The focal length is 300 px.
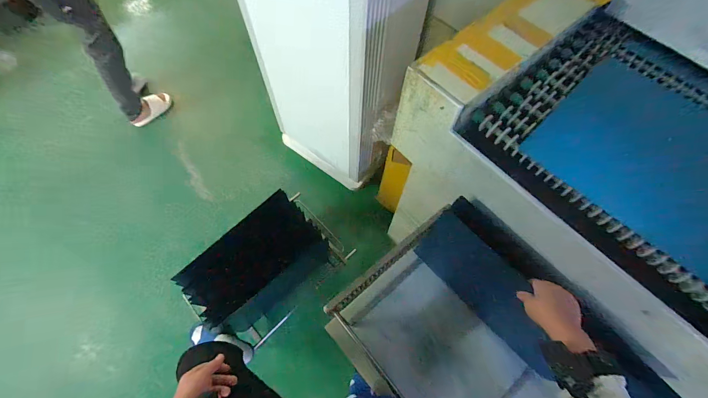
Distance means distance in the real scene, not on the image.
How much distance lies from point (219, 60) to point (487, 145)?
190.0cm

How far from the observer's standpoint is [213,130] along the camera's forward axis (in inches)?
80.60

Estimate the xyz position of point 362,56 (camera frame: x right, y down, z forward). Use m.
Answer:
(0.027, -0.443, 0.926)

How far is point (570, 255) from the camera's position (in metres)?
0.579

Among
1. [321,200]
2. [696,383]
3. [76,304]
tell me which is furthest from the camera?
[321,200]

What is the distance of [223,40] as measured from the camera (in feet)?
6.176

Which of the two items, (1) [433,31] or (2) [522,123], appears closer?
(2) [522,123]

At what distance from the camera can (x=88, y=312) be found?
1329 millimetres

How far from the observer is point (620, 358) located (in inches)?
24.52

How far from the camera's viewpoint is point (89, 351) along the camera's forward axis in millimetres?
1308

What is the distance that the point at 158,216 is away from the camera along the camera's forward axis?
158.2 centimetres

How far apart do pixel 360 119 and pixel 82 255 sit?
1.421 meters

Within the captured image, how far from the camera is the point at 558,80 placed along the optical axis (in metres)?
0.744

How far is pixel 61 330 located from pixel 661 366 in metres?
1.967

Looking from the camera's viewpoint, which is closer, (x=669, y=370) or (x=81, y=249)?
(x=669, y=370)

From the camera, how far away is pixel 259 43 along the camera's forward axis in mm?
1244

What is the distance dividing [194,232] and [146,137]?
0.905m

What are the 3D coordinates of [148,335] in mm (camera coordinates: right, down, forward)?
(-963, 639, 1396)

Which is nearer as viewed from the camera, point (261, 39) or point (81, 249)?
point (261, 39)

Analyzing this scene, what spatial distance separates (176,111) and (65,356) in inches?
57.87

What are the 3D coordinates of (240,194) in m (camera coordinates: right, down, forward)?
(-0.670, -0.026, 1.751)

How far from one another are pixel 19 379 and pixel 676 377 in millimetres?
2088

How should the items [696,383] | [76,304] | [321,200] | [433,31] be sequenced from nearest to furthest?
[696,383]
[433,31]
[76,304]
[321,200]
